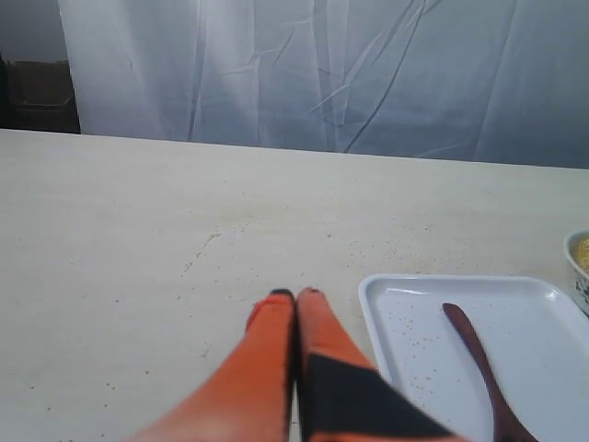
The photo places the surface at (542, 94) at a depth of 76.6 cm.
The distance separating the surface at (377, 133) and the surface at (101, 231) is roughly 50.6 cm.
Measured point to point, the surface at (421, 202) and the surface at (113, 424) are 42.2 cm apart.
